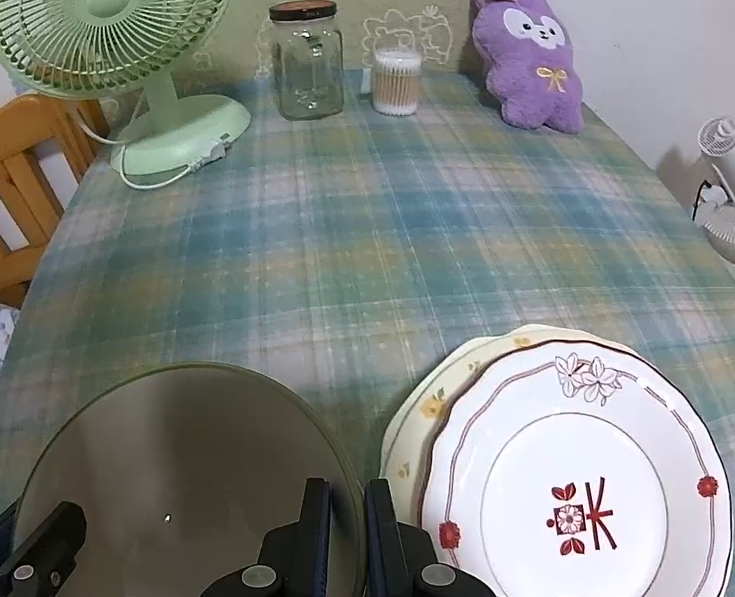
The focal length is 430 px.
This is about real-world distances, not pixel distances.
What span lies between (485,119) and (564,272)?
0.870 ft

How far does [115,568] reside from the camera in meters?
0.120

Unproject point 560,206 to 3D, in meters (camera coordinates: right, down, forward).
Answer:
(0.184, -0.095, 0.378)

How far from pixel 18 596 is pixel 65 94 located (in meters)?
0.395

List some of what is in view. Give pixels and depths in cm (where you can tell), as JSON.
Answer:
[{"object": "cream plate", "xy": [415, 409], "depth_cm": 19.6}, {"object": "green desk fan", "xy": [116, 39]}, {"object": "bowl", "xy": [180, 463], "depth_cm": 14.6}, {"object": "glass jar", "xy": [308, 64]}, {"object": "purple plush toy", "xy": [530, 64], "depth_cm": 44.3}, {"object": "cotton-swab tub", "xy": [397, 81], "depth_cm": 44.8}]

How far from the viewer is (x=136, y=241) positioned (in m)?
0.334

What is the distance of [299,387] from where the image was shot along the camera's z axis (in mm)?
246

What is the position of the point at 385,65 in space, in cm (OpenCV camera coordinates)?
(2.3, -26.6, 43.5)

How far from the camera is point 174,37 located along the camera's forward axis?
0.293 meters

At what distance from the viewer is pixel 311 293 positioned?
0.959 ft

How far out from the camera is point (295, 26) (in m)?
0.381

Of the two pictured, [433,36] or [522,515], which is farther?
[433,36]

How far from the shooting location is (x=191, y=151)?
0.410 metres

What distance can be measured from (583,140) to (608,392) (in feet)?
1.355

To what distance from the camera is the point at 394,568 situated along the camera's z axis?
73mm

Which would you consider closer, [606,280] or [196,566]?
[196,566]

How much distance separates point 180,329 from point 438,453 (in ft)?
0.636

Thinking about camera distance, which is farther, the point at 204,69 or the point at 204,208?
the point at 204,69
